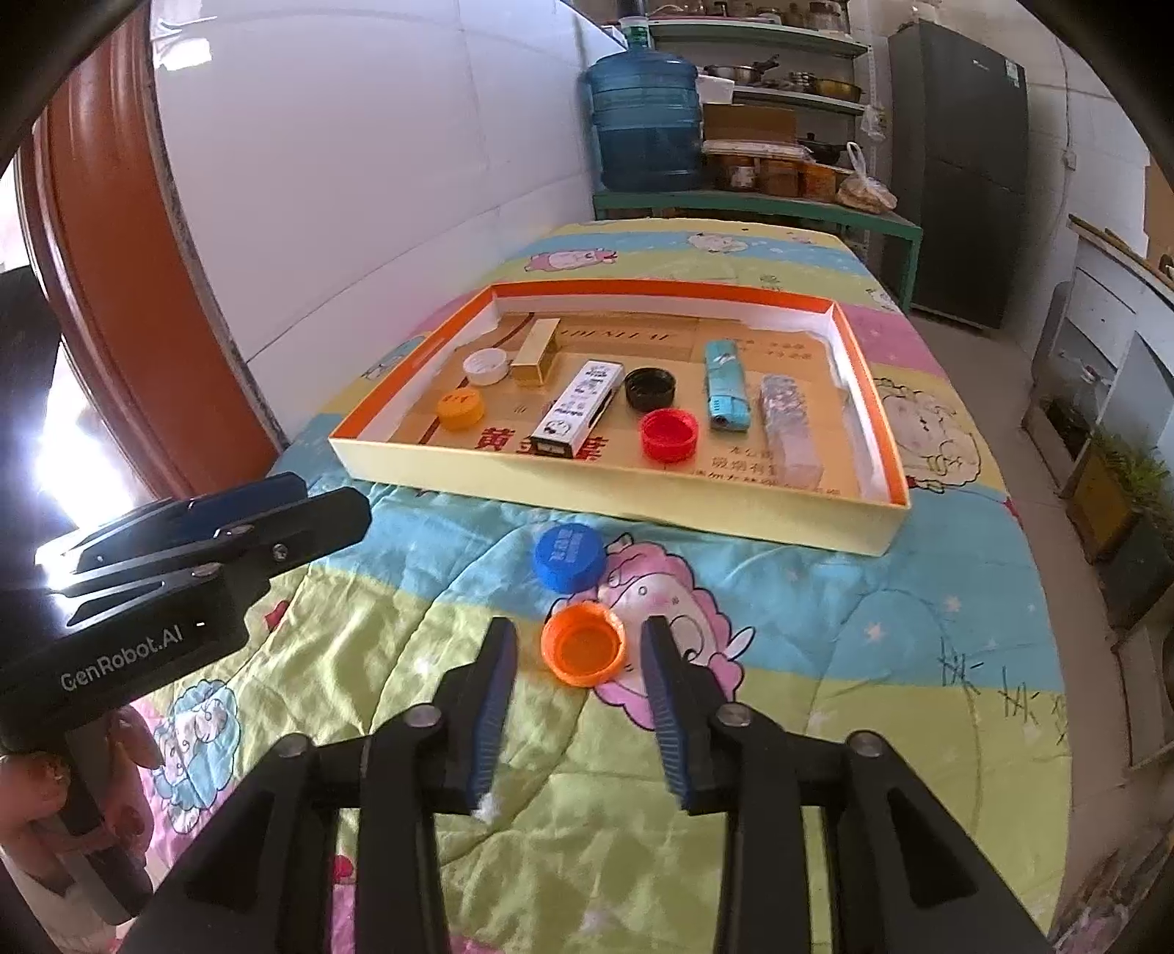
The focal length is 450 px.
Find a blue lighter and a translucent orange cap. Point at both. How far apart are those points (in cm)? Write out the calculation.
Blue lighter: pixel (723, 369), depth ≈ 25.7 cm
Translucent orange cap: pixel (585, 643), depth ≈ 16.5 cm
Gap across the image ≈ 16.2 cm
Depth gap = 25.7 - 16.5 = 9.2 cm
Distance = sqrt(gap across the image^2 + depth gap^2) = sqrt(16.2^2 + 9.2^2) = 18.6 cm
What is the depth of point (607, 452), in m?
0.239
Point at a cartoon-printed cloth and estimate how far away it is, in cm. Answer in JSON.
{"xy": [927, 643], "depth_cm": 14.2}
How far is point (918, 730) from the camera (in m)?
0.120
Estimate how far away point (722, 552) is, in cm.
18.7
